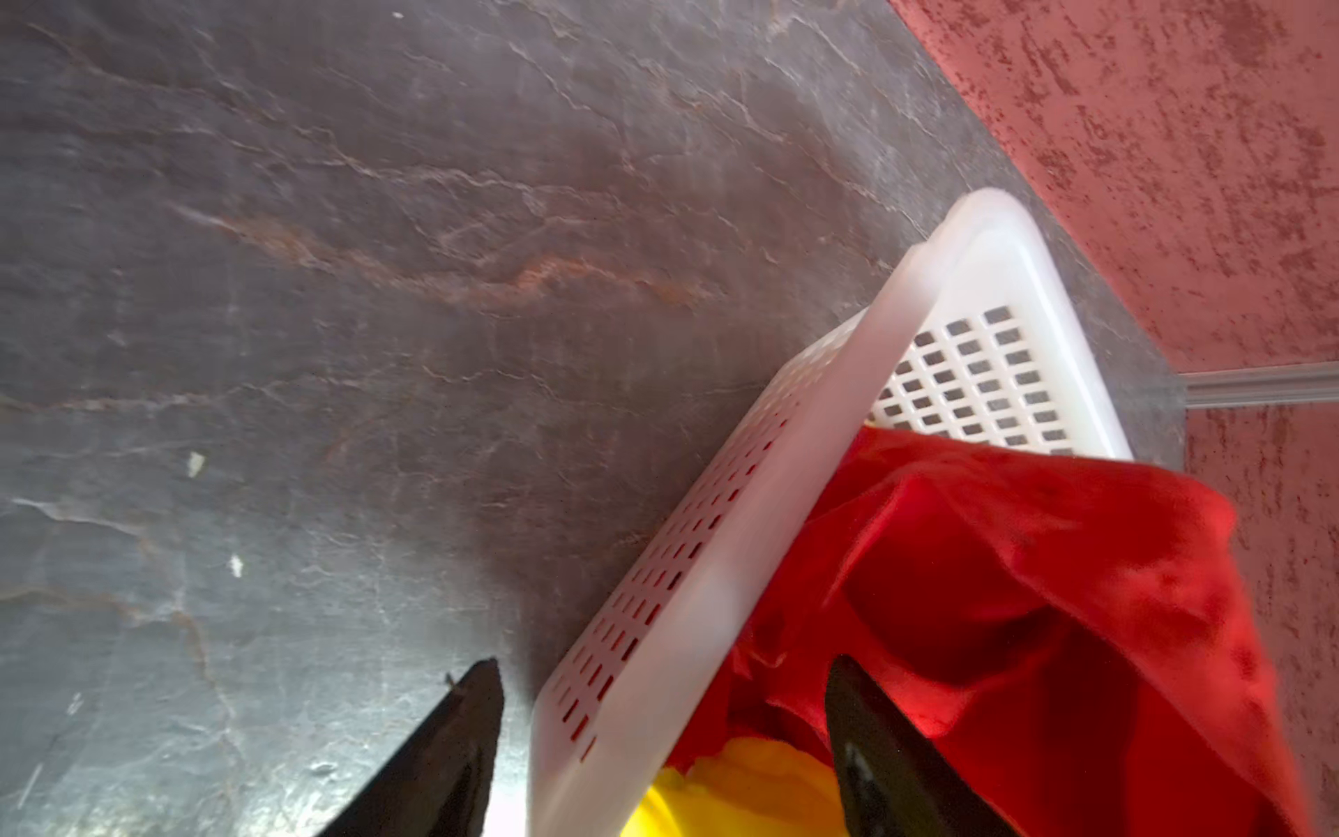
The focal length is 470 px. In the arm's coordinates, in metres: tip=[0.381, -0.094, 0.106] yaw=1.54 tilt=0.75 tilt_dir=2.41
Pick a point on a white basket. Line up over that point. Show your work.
White basket: at (997, 379)
Going straight down, the gripper lands at: (653, 682)
Gap right in the image ≈ 0.171 m
Gap up in the image ≈ 0.072 m
Image right, in the arm's axes = (cos(yaw), sin(yaw)) = (cos(1.54), sin(1.54)) = (0.031, 1.000)
Image up, in the arm's axes = (-sin(yaw), cos(yaw)) = (-1.000, 0.031)
Move = gap right × image right + gap up × image up = 0.171 × (0.031, 1.000) + 0.072 × (-1.000, 0.031) = (-0.067, 0.173) m
New position = tip + move = (0.381, -0.094) + (-0.067, 0.173) = (0.314, 0.079) m
Distance to move = √((-0.067)² + 0.173²) = 0.186 m
Lined up already (within 0.02 m)? 0.186 ≥ 0.02, so no
